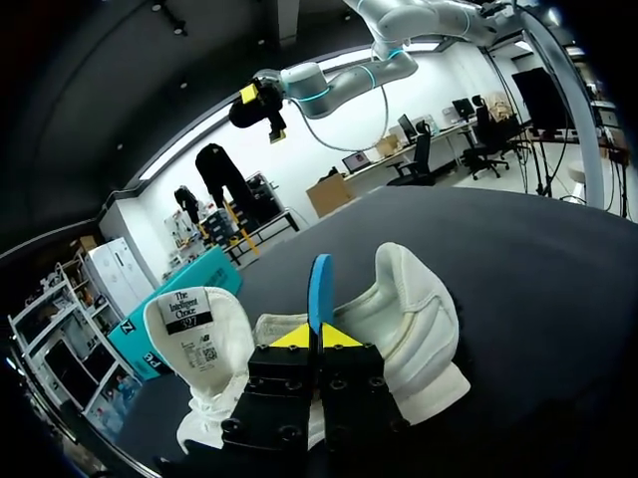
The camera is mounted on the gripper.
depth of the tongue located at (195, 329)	0.1 m
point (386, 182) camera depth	3.1 m
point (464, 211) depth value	0.3 m
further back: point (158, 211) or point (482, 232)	point (158, 211)
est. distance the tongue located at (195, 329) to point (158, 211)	4.0 m
